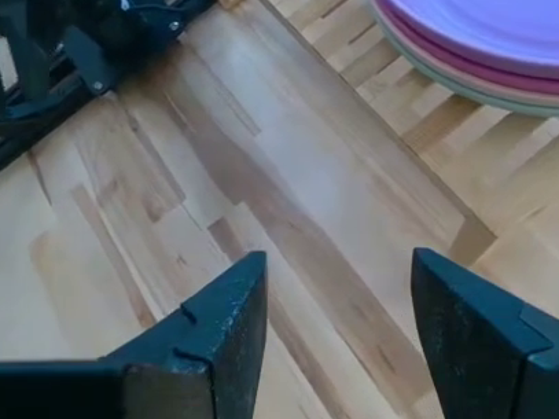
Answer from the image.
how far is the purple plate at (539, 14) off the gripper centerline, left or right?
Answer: 0.094 m right
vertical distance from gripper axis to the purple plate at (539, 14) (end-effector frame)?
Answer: 0.061 m up
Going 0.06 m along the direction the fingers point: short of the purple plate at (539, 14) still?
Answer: Yes
